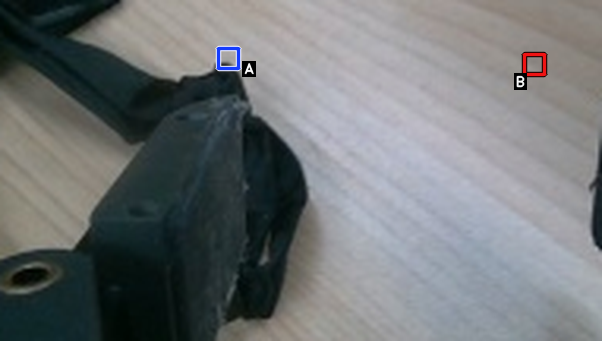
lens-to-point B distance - 15 cm
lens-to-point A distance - 17 cm
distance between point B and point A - 8 cm
